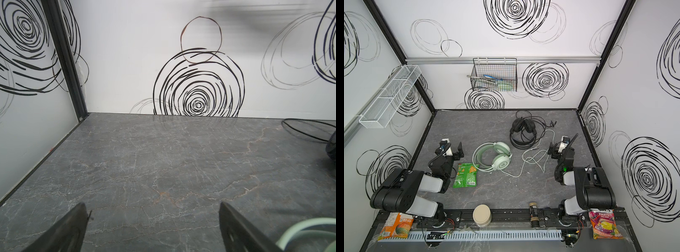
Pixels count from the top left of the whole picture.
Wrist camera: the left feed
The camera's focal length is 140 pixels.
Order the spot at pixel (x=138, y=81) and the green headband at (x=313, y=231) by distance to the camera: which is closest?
green headband at (x=313, y=231)

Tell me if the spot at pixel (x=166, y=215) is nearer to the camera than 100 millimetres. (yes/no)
No.

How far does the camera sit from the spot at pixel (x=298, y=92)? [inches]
20.1

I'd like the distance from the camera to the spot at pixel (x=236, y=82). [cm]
49.8

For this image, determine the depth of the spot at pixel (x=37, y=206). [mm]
205

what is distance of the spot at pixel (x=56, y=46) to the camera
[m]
0.390

